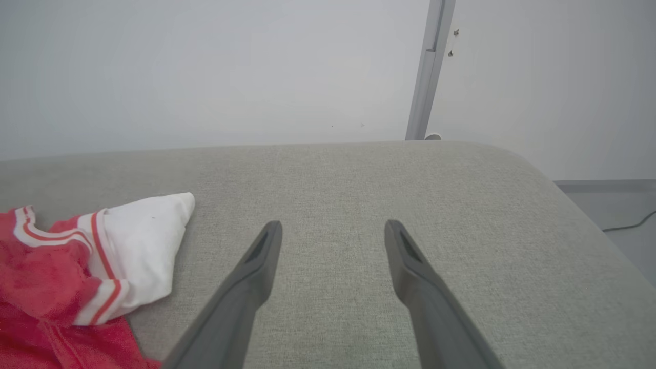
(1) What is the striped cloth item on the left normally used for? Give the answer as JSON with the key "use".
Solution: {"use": "drying or wiping things"}
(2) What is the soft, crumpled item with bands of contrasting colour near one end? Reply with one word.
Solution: Towel
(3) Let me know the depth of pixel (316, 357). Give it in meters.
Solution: 0.167
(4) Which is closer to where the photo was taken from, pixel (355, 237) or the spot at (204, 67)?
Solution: pixel (355, 237)
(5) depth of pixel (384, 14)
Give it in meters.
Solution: 0.440
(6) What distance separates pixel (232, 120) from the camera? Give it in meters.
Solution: 0.534
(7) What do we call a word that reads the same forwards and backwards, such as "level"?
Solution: A word that reads the same in both directions is called a palindrome.
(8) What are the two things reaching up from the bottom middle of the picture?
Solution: Grey gripper fingers
